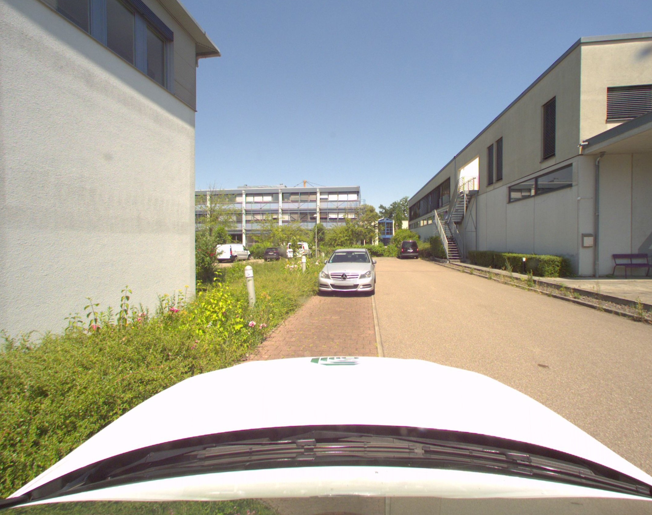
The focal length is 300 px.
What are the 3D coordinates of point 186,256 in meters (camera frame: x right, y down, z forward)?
(-4.76, -0.03, 10.26)

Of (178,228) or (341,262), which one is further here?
(341,262)

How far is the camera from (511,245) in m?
16.8

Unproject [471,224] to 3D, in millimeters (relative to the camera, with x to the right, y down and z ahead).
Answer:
(11534, -2611, 23202)

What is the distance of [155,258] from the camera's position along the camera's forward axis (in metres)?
8.83

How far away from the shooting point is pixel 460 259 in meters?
22.9

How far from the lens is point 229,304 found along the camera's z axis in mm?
4455

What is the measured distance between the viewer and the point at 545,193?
1338cm

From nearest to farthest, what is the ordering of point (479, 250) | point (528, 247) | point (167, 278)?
point (167, 278), point (528, 247), point (479, 250)

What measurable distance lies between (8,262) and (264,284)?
4.88 meters

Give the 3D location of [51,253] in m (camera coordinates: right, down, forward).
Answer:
(-5.53, -0.09, 6.08)

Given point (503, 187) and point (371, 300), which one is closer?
point (371, 300)

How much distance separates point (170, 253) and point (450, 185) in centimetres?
2634

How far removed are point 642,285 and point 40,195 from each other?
15985mm

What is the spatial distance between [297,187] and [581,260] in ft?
136

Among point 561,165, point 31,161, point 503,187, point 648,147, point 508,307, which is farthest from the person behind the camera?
point 503,187

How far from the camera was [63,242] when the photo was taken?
6.28m

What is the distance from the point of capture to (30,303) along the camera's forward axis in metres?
5.76

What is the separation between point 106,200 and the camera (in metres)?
7.22

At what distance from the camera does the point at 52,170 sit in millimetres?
5982

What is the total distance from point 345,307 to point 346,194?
3934cm

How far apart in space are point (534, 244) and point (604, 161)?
4574mm

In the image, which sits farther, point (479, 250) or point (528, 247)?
point (479, 250)
